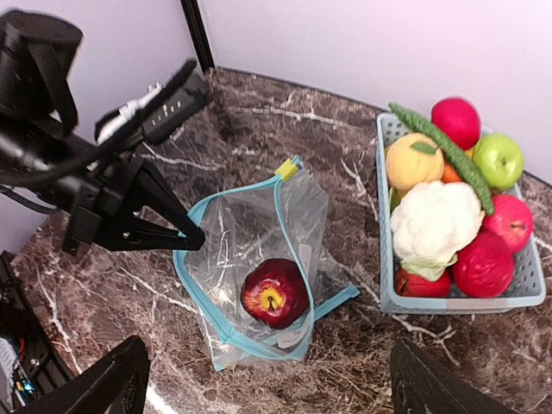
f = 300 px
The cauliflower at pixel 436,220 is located 23 centimeters from the end effector's fingertips.
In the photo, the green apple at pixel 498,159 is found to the right of the gripper.
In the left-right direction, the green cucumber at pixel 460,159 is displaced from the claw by 23 centimeters right.
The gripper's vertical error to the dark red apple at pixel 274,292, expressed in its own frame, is 8 centimeters down.
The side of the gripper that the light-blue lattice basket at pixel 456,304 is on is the right.
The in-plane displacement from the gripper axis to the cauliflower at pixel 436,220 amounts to 16 centimeters right and 3 centimeters down.
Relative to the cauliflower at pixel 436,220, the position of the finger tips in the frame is lower.
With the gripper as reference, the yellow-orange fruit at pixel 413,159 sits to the right.
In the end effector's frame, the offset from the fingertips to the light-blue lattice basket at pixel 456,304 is 19 centimeters right, 11 centimeters down and 12 centimeters forward.
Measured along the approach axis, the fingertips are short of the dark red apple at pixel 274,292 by 12 centimeters.
